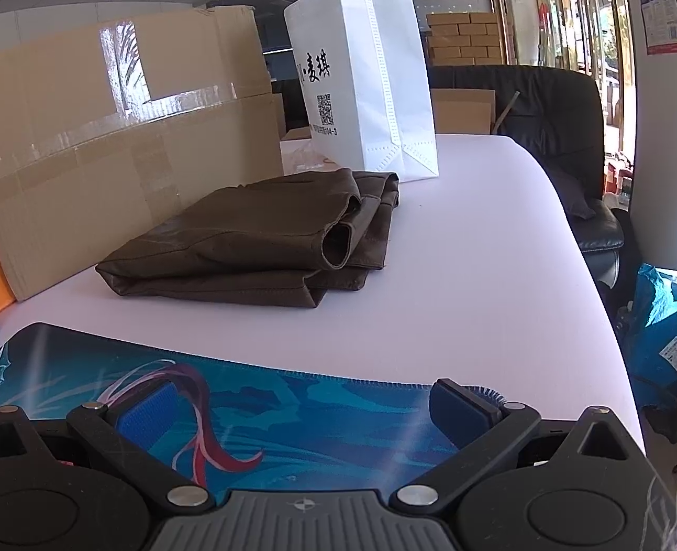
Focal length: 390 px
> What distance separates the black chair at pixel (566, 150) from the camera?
roughly 120.3 centimetres
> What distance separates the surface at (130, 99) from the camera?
roughly 37.4 centimetres
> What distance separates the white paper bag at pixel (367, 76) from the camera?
roughly 41.9 centimetres
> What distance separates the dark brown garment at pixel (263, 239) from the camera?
roughly 25.9 centimetres
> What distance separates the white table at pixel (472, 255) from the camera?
roughly 30.2 centimetres
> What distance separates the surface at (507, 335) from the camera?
roughly 21.3 centimetres
